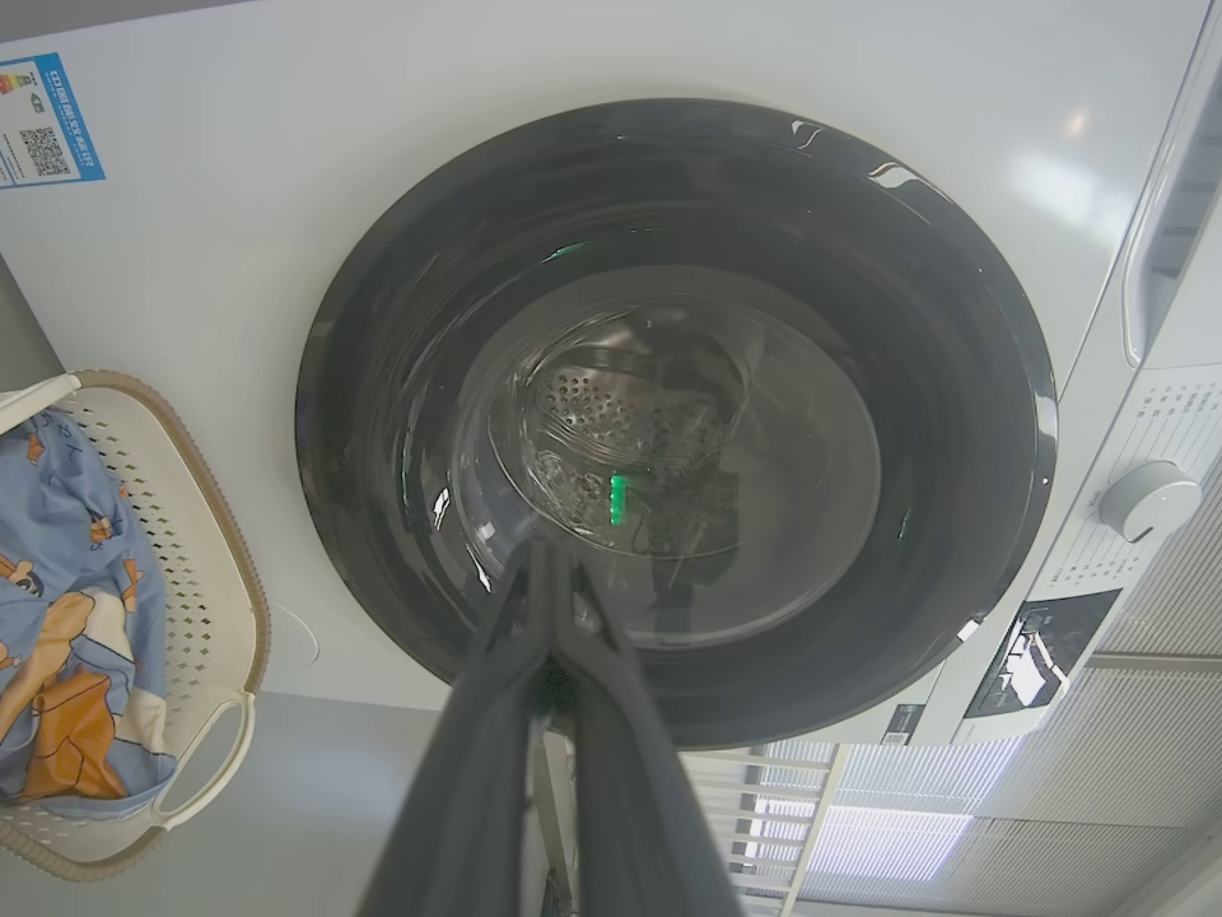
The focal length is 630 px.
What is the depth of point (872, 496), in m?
0.42
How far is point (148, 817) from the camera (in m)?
0.40
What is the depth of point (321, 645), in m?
0.58
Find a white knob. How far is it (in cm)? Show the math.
Pixel: (1148, 501)
Edges: (1119, 533), (1182, 470)
Span in pixels = √((1182 - 1119)² + (533 - 470)²) = 89 px
True span ≈ 5.1 cm
Depth = focal length × true span / span in pixels = 630 × 5.1 / 89 = 36.1 cm
